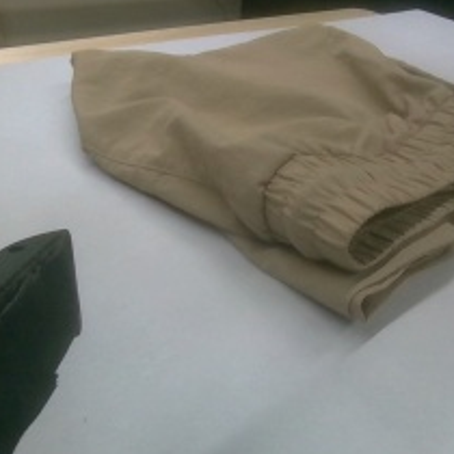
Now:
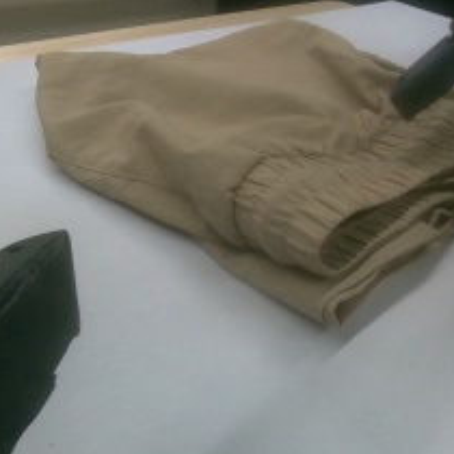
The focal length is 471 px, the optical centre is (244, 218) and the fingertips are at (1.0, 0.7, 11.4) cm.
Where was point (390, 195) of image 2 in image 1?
[418, 195]
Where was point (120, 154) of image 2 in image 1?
[152, 148]
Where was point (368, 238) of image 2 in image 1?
[395, 236]
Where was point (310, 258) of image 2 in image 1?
[339, 252]
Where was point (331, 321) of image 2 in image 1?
[357, 315]
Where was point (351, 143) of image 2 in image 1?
[378, 145]
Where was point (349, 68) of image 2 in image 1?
[376, 73]
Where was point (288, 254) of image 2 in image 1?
[317, 247]
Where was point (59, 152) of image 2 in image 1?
[93, 145]
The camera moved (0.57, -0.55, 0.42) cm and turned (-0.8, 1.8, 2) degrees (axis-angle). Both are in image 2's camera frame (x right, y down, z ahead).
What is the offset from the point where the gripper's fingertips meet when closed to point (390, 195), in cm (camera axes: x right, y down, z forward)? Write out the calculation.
Same point in image 1: (418, 195)
Lens distortion: small
Corrected for the turn = (418, 195) rotated by (0.8, -1.8, -2) degrees = (401, 183)
Parallax in y = 183 - 195 = -12 px
Pixels from centre = 183 - 218 = -35 px
Depth = (focal length * move down - pixels from centre * move ahead) / parallax = (471 * (-0.55) - (-35) * 0.42) / (-12) = (-259.05 - (-14.7)) / (-12) = -244.35 / (-12) = 20.4 cm
Right of the camera = (x - centre x) * depth / focal length = (390 - 244) * 20.4 / 471 = 6.3 cm
Down from the camera = (y - centre y) * depth / focal length = (195 - 218) * 20.4 / 471 = -1.0 cm
From the fingertips = (right, down, depth) - fingertips = (6.3, -1.0, 20.4) - (1.0, 0.7, 11.4) = (5.3, -1.7, 9.0) cm
Would closing now pinch that exact spot? no
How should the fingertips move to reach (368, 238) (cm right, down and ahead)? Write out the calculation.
Same point in image 1: (395, 236)
Lens distortion: small
Corrected for the turn = (395, 236) rotated by (0.8, -1.8, -2) degrees = (379, 224)
Parallax in y = 224 - 238 = -14 px
Pixels from centre = 224 - 218 = 6 px
Depth = (focal length * move down - pixels from centre * move ahead) / parallax = (471 * (-0.55) - 6 * 0.42) / (-14) = (-259.05 - 2.52) / (-14) = -261.57 / (-14) = 18.7 cm
Right of the camera = (x - centre x) * depth / focal length = (368 - 244) * 18.7 / 471 = 4.9 cm
Down from the camera = (y - centre y) * depth / focal length = (238 - 218) * 18.7 / 471 = 0.8 cm
From the fingertips = (right, down, depth) - fingertips = (4.9, 0.8, 18.7) - (1.0, 0.7, 11.4) = (3.9, 0.1, 7.3) cm
Would closing now pinch that exact spot? no
